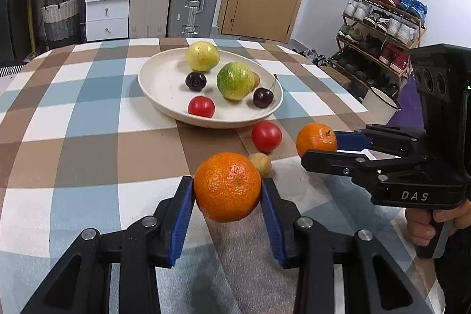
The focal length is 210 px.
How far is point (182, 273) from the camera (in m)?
0.114
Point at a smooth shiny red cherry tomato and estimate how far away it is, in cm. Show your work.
Location: (266, 136)
Endpoints: (257, 123), (275, 149)
Span in the image = sqrt((275 - 257)**2 + (149 - 123)**2) = 32 px
Real span ~ 3.2 cm
Depth = focal length * real span / span in the image = 210 * 3.2 / 32 = 21.0 cm
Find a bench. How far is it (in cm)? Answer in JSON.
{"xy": [64, 153], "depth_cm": 15.9}
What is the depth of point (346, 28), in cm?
132.0
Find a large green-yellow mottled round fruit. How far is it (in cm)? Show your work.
Location: (235, 81)
Endpoints: (221, 94), (249, 67)
Span in the image = sqrt((249 - 221)**2 + (94 - 67)**2) = 39 px
Real span ~ 4.9 cm
Depth = focal length * real span / span in the image = 210 * 4.9 / 39 = 26.4 cm
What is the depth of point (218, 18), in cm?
191.4
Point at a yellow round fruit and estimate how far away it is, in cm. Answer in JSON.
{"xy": [202, 56], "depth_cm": 29.0}
